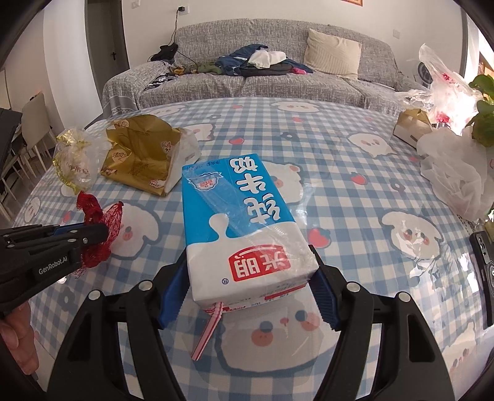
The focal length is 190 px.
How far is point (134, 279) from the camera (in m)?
0.140
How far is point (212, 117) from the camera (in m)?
0.361
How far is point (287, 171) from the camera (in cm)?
23.4
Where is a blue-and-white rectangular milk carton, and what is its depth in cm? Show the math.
Location: (238, 216)
Edges: (186, 242), (294, 221)
Size in the image = √((294 − 186)² + (242 − 221)²) = 110 px
Real size ≈ 6.2 cm
Distance from the camera = focal length × real size / size in the image = 190 × 6.2 / 110 = 10.7 cm
